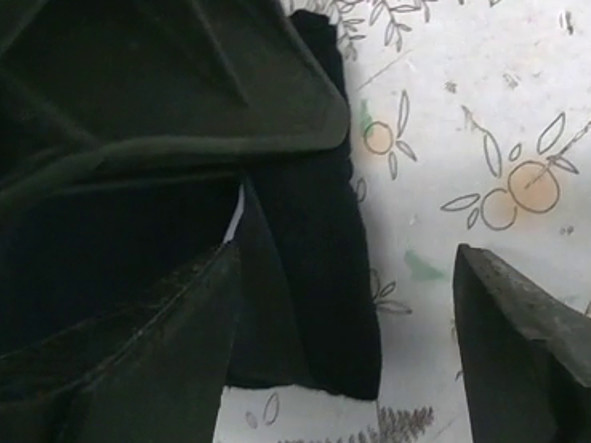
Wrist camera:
Q: Distance of the spot at <109, 355> from the lens?
A. 9 centimetres B. 15 centimetres C. 26 centimetres D. 46 centimetres
A: A. 9 centimetres
Q: Please give distance of the spot at <109, 355> from the spot at <98, 29>.
A. 11 centimetres B. 1 centimetre C. 3 centimetres D. 5 centimetres
A: D. 5 centimetres
Q: Which is more close to camera, the spot at <104, 381> or the spot at <152, 277>?
A. the spot at <152, 277> B. the spot at <104, 381>
A: B. the spot at <104, 381>
Q: Is it the case that the spot at <122, 275> lies farther from the camera than the spot at <553, 362>?
A. No B. Yes
A: B. Yes
Q: Give me the range from the camera to the spot at <98, 29>.
A. 11 centimetres B. 18 centimetres
A: A. 11 centimetres
Q: What depth would a depth sensor at the camera report for the spot at <20, 71>?
A. 14 centimetres B. 20 centimetres C. 10 centimetres D. 7 centimetres
A: C. 10 centimetres
